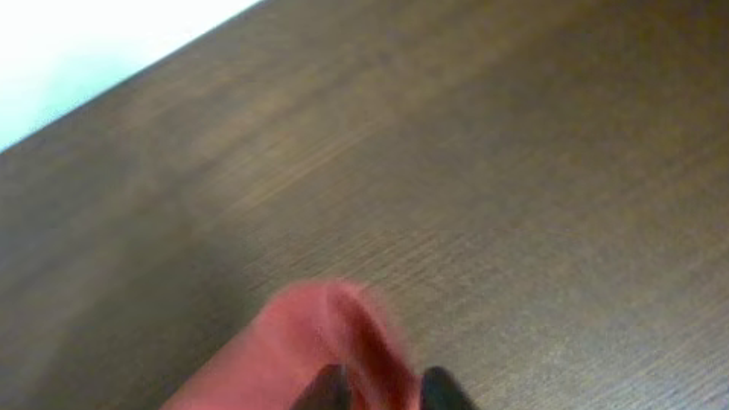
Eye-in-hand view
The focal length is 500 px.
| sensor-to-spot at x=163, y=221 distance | 13.5 inches |
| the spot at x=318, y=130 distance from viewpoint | 13.7 inches |
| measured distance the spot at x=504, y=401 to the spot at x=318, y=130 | 8.3 inches |
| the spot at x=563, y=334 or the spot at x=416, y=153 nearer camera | the spot at x=563, y=334 |
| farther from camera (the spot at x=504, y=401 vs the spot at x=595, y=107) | the spot at x=595, y=107 |
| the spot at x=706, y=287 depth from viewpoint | 11.0 inches |
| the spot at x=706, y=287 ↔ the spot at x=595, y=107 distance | 5.1 inches |
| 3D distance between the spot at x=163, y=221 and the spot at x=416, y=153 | 7.1 inches |
